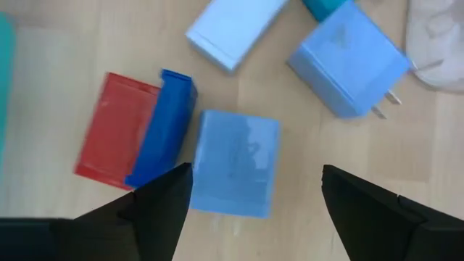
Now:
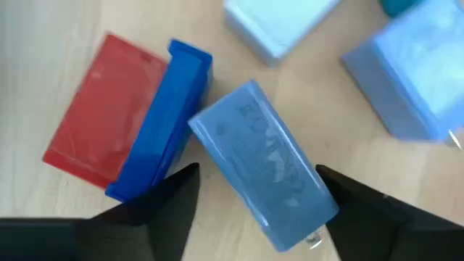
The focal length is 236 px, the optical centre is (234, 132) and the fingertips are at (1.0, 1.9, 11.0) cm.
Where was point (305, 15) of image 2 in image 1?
[249, 35]
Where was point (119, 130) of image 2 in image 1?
[127, 144]
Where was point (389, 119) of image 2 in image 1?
[331, 104]
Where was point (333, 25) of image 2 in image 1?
[277, 33]
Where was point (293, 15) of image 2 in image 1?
[240, 35]
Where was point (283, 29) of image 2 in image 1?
[234, 47]
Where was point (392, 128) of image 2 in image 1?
[334, 111]
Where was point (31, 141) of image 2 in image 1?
[61, 157]
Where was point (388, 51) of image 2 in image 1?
[315, 52]
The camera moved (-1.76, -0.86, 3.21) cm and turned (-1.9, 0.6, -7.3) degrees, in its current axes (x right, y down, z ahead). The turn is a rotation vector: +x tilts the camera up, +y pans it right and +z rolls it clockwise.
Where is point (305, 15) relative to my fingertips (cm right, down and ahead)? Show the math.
In image 1: (249, 35)
Lens distortion: small
Without the rotation = (249, 35) rotated by (1.9, -0.6, 7.3) degrees = (260, 28)
Parallax in x = 260 - 305 = -45 px
Pixels from centre = 260 - 234 = 26 px
Depth = (focal length * move right - pixels from centre * move ahead) / parallax = (236 * (-1.76) - 26 * 3.21) / (-45) = (-415.36 - 83.46) / (-45) = -498.82 / (-45) = 11.1 cm
Right of the camera = (x - centre x) * depth / focal length = (305 - 234) * 11.1 / 236 = 3.3 cm
Down from the camera = (y - centre y) * depth / focal length = (15 - 132) * 11.1 / 236 = -5.5 cm
Offset = (right, down, depth) - fingertips = (3.3, -5.5, 11.1) - (1.0, 1.9, 11.0) = (2.3, -7.4, 0.1) cm
Between the fingers? no
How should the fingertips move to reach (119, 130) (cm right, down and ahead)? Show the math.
In image 1: (127, 144)
Lens distortion: small
Without the rotation = (127, 144) rotated by (1.9, -0.6, 7.3) degrees = (124, 122)
Parallax in y = 122 - 130 = -8 px, too small to triangulate
Estimated depth: about 9.2 cm
Right of the camera = (x - centre x) * depth / focal length = (119 - 234) * 9.2 / 236 = -4.5 cm
Down from the camera = (y - centre y) * depth / focal length = (130 - 132) * 9.2 / 236 = -0.1 cm
Offset = (right, down, depth) - fingertips = (-4.5, -0.1, 9.2) - (1.0, 1.9, 11.0) = (-5.5, -2.0, -1.8) cm
Between the fingers? no
